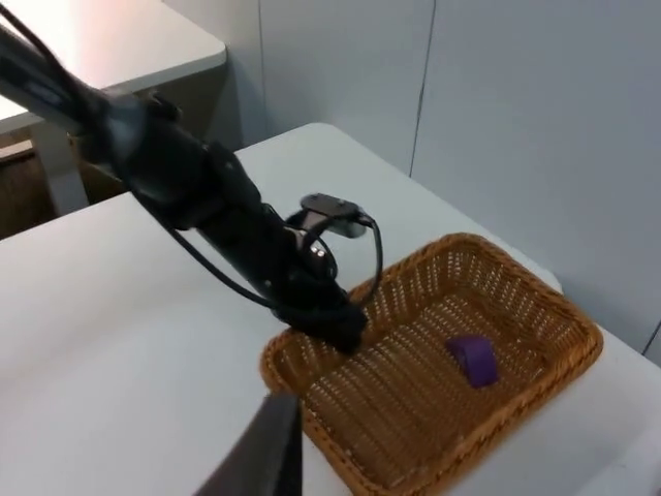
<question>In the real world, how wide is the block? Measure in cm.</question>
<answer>Just about 3.9 centimeters.</answer>
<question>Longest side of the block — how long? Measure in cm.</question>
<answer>About 5.9 centimeters, I think.</answer>
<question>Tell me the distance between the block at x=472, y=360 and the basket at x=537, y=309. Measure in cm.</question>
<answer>roughly 9.3 centimeters</answer>
